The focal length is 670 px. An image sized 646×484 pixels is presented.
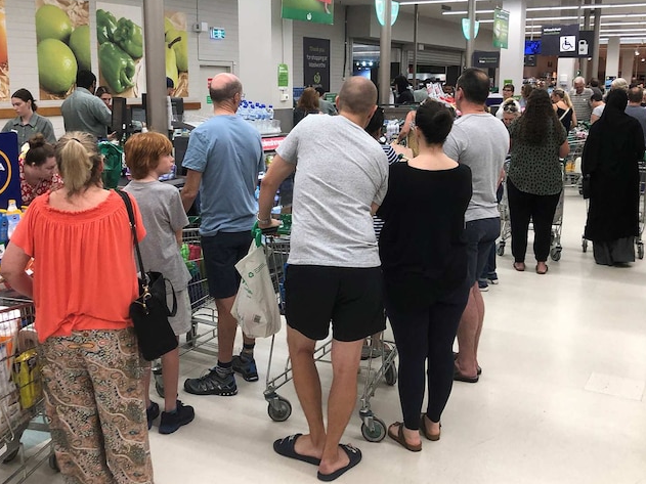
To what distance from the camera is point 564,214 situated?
29.5 ft

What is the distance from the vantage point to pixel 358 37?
72.3 feet

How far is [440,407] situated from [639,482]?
900mm

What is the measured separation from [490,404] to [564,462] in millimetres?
609

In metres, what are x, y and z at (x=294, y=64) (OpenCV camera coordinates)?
(-0.80, -4.94, 18.59)

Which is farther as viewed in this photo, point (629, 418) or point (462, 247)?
point (629, 418)

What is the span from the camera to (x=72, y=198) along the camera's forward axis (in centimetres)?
245

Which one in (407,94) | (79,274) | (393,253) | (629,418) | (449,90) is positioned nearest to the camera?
(79,274)

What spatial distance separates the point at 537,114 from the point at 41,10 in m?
8.79

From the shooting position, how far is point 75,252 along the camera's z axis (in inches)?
94.5

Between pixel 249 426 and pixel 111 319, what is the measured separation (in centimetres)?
120

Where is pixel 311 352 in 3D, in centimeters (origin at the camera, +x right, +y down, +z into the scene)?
(-5, 47, 285)

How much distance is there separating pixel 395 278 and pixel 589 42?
17919 millimetres

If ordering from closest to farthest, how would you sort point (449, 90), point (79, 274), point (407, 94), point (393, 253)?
point (79, 274), point (393, 253), point (407, 94), point (449, 90)

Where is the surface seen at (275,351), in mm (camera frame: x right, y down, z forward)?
(-305, 710, 4361)

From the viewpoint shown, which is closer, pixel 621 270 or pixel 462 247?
pixel 462 247

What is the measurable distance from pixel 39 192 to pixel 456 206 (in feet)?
7.23

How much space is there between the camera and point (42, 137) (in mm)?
3502

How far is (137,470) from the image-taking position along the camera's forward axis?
2.62 m

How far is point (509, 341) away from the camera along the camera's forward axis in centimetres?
457

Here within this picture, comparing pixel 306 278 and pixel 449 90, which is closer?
pixel 306 278

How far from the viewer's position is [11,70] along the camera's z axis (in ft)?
34.9

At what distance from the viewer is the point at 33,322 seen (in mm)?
2725
